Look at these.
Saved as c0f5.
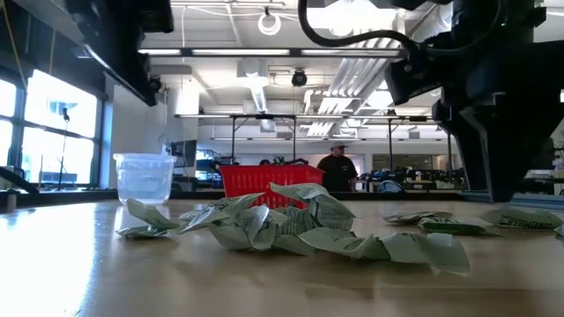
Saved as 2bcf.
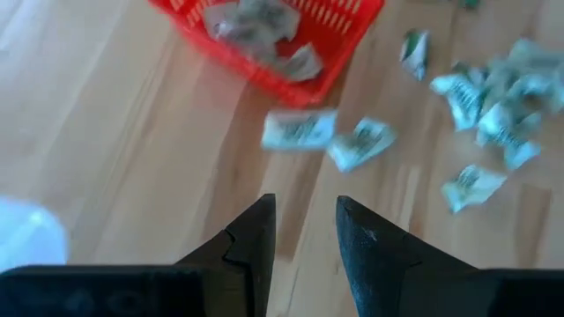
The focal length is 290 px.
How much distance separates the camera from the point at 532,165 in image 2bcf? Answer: 26.5 cm
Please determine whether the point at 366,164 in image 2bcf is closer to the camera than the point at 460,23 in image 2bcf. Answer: Yes
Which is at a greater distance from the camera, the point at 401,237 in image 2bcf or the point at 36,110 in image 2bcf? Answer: The point at 36,110 in image 2bcf
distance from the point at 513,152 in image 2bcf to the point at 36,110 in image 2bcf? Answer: 41.8 cm
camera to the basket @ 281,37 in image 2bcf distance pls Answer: 27.0 cm
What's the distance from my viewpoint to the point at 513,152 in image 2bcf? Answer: 24.9 cm
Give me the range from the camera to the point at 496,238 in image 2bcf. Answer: 24.8 cm
